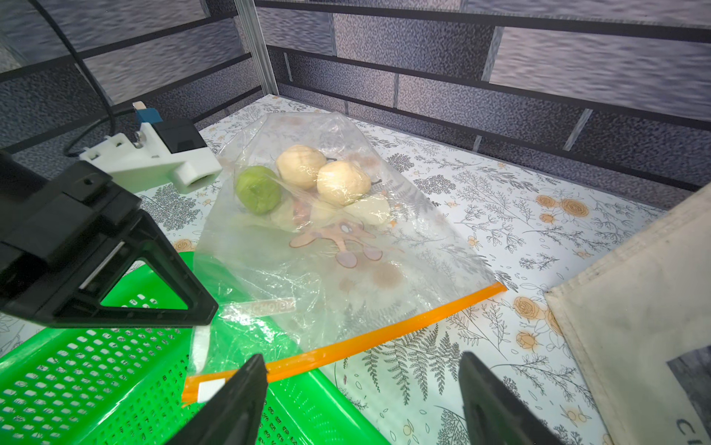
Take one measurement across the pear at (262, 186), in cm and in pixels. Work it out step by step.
True span ≈ 6.4 cm
Edges: (241, 201), (276, 178)
Span in the image = √((276 - 241)² + (201 - 178)²) = 42 px
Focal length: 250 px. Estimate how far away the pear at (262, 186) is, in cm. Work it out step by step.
Depth = focal length · true span / span in the image = 250 · 6.4 / 42 = 38.1 cm
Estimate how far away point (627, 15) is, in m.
0.34
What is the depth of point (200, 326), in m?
0.18
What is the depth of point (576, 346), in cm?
27.1
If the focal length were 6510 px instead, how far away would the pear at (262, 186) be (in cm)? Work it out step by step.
Depth = focal length · true span / span in the image = 6510 · 6.4 / 42 = 992.0 cm
